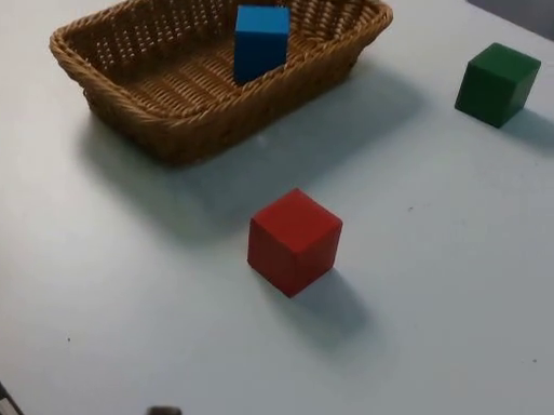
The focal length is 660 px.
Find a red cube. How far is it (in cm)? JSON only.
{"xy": [295, 240], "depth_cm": 46.7}
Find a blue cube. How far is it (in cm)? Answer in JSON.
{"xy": [260, 41], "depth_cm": 62.5}
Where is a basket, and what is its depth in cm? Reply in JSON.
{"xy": [176, 119], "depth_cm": 52.3}
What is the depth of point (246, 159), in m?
0.60
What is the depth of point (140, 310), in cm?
49.2
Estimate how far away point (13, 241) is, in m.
0.54
